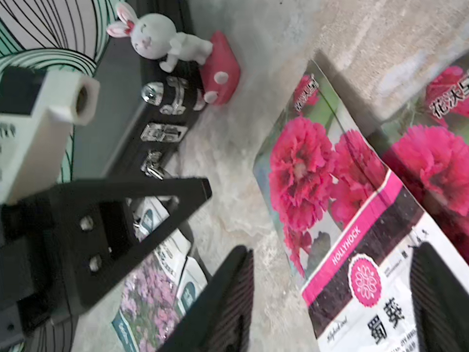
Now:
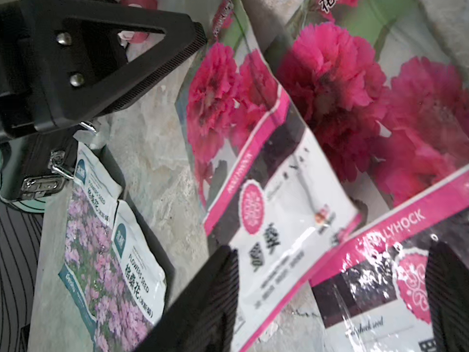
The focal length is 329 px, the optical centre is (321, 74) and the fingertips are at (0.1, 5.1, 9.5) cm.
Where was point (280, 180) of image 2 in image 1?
[399, 258]
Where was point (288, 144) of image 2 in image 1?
[402, 226]
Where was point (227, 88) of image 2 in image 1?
[321, 163]
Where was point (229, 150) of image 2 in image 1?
[330, 223]
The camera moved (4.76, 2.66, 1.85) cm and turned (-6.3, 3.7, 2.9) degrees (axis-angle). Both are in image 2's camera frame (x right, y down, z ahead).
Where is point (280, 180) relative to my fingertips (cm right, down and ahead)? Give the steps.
Match in image 1: (399, 258)
Lens distortion: small
Without the rotation = (399, 258) rotated by (6.3, -3.7, -2.9) degrees = (381, 208)
Disparity in x = 381 − 280 = 101 px
Pixels from centre = 381 − 321 = 60 px
Depth = (focal length × move right − pixels from centre × move ahead) / disparity = (329 × 4.76 − 60 × 1.85) / 101 = (1566.04 − 111) / 101 = 1455.04 / 101 = 14.4 cm
Right of the camera ≈ -1.8 cm
Down from the camera ≈ 4.3 cm
From the fingertips = (right, down, depth) − fingertips = (-1.8, 4.3, 14.4) − (0.1, 5.1, 9.5) = (-1.9, -0.8, 4.9) cm
If I closed now, would that point be between the fingertips? no
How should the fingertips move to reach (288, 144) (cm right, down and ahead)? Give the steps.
Match in image 1: (402, 226)
Lens distortion: small
Without the rotation = (402, 226) rotated by (6.3, -3.7, -2.9) degrees = (383, 179)
Disparity in x = 383 − 288 = 95 px
Pixels from centre = 383 − 321 = 62 px
Depth = (focal length × move right − pixels from centre × move ahead) / disparity = (329 × 4.76 − 62 × 1.85) / 95 = (1566.04 − 114.7) / 95 = 1451.34 / 95 = 15.3 cm
Right of the camera ≈ -1.6 cm
Down from the camera ≈ 3.1 cm
From the fingertips = (right, down, depth) − fingertips = (-1.6, 3.1, 15.3) − (0.1, 5.1, 9.5) = (-1.7, -2.0, 5.8) cm
If I closed now, would that point be between the fingertips? no
